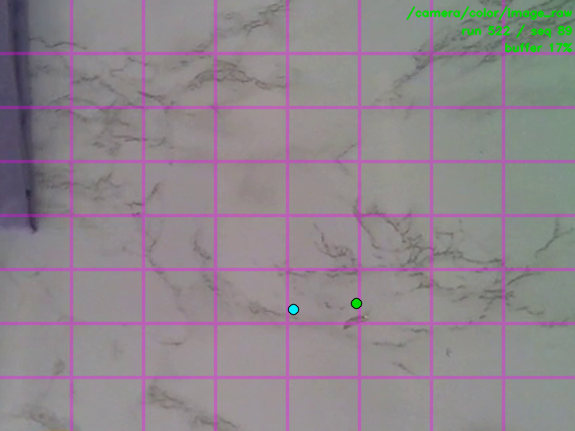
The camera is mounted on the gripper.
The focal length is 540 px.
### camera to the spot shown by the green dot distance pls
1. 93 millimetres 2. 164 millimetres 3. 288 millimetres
3.

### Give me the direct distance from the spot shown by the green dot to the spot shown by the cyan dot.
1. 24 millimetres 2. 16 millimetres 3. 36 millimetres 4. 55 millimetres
3.

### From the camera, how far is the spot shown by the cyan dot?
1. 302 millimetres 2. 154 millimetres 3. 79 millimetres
1.

